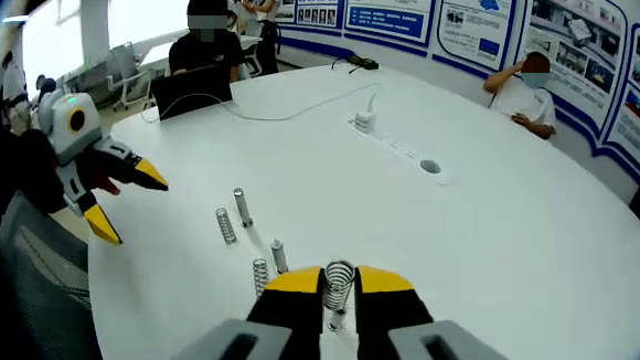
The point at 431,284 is 0.0 inches above the tabletop.
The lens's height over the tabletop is 9.4 inches.
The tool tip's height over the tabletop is 4.6 inches.
